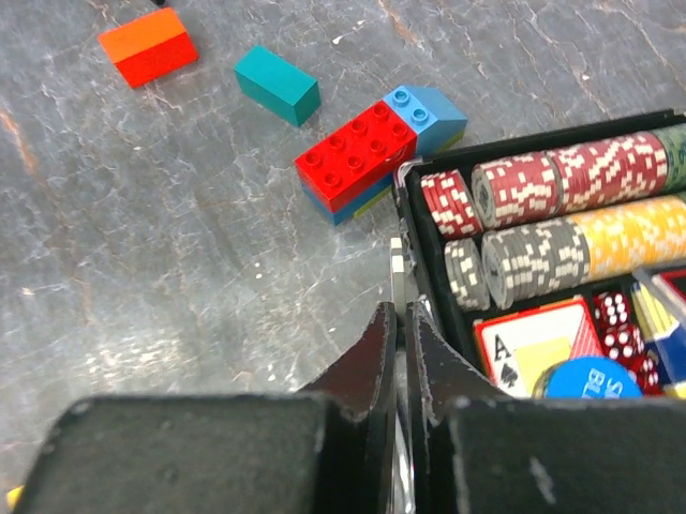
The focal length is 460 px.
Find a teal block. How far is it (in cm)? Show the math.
Pixel: (274, 82)
Endpoints: (239, 61), (315, 109)
Span in pixels = √((315 - 239)² + (109 - 61)²) = 90 px
Actual span ≈ 5.6 cm
Depth = focal length × actual span / span in pixels = 460 × 5.6 / 90 = 28.6 cm
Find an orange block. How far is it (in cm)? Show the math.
Pixel: (149, 47)
Endpoints: (114, 63), (185, 30)
Span in pixels = √((185 - 114)² + (63 - 30)²) = 78 px
Actual span ≈ 4.9 cm
Depth = focal length × actual span / span in pixels = 460 × 4.9 / 78 = 28.9 cm
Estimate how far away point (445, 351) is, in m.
0.100
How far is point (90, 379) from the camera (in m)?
0.254
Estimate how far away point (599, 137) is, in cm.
28.9
